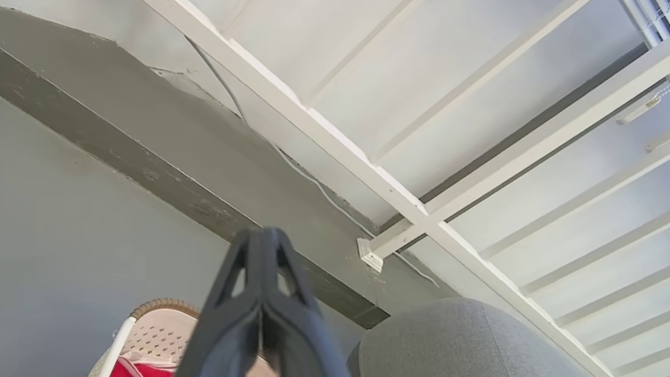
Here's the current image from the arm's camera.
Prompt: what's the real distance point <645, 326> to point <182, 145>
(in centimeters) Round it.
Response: Approximately 127 centimeters.

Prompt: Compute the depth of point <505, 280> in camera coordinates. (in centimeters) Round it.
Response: Approximately 113 centimeters.

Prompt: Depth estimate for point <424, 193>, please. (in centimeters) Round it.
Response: Approximately 123 centimeters.

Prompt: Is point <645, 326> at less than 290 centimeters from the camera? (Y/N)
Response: Y.

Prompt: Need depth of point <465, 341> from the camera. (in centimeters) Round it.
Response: Approximately 63 centimeters.

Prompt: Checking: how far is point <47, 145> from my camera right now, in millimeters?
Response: Approximately 603 millimeters.

